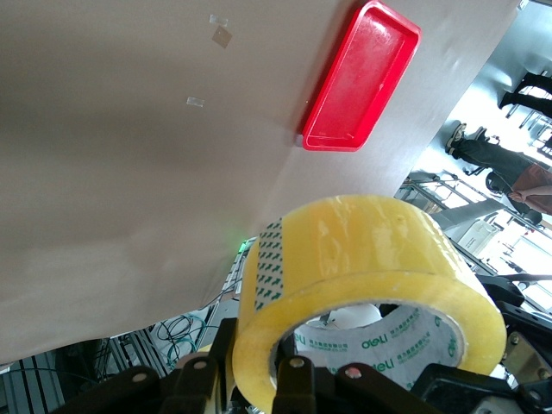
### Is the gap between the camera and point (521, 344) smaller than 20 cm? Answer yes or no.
No

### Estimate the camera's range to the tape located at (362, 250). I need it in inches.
Close to 4.7 in.

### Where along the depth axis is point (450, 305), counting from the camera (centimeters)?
I'd estimate 11.7 cm.

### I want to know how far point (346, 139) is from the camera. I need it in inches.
Looks like 36.4 in.

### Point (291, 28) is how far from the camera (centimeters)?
About 60.0 cm from the camera.

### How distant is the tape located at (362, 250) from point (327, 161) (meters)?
roughly 0.858 m

